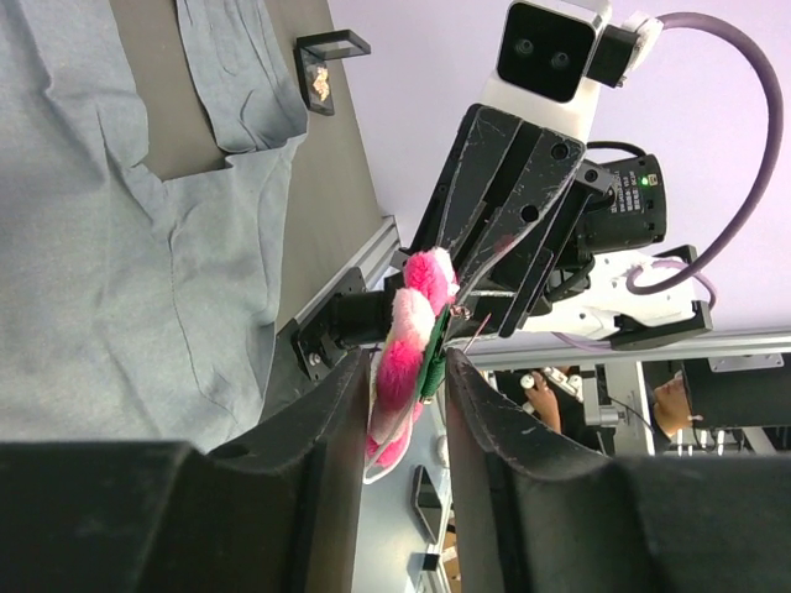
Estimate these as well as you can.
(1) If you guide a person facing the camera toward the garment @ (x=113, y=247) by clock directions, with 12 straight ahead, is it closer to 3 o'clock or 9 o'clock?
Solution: 3 o'clock
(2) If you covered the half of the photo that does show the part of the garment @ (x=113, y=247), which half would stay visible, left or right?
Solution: right
